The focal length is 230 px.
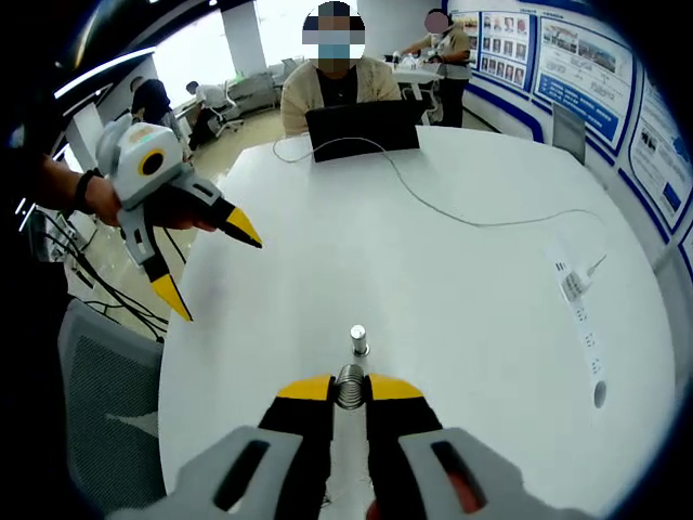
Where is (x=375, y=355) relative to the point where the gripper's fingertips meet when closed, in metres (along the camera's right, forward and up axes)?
(0.019, 0.085, -0.024)

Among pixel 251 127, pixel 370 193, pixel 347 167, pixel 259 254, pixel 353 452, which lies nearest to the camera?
pixel 353 452

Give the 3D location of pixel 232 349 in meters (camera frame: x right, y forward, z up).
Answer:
(-0.135, 0.222, -0.092)

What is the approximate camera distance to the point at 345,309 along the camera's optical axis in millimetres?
242

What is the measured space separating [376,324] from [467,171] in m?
0.349

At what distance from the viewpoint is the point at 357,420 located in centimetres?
17.6

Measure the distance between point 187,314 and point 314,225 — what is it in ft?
0.683

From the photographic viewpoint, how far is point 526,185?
1.146 ft

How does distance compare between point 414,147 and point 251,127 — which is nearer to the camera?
point 414,147

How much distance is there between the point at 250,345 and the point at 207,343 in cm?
6.4

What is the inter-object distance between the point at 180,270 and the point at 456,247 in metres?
1.681

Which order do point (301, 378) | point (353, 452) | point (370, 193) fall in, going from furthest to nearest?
1. point (370, 193)
2. point (301, 378)
3. point (353, 452)

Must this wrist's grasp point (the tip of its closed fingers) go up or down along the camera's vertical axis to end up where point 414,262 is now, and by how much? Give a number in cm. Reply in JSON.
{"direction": "up", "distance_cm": 6.8}

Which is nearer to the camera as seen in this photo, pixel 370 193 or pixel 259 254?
pixel 259 254

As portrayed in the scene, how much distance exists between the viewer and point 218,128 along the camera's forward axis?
2772 mm

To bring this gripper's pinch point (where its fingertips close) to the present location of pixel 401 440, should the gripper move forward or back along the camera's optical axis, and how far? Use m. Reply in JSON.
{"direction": "back", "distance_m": 0.074}

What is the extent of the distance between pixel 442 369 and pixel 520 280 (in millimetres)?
162

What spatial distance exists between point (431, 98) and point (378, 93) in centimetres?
163.7

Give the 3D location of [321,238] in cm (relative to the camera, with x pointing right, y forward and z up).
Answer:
(-4.0, 30.1, 3.9)

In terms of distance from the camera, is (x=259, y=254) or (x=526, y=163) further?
(x=526, y=163)

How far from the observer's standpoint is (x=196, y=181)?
0.183 meters

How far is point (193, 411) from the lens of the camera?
0.177 metres

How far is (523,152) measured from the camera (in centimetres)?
44.0

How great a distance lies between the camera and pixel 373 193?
347mm

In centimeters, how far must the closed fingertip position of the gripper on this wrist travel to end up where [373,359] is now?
9.0

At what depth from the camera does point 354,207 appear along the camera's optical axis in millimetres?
331

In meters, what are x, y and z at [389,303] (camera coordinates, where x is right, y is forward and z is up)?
(0.041, 0.241, -0.038)
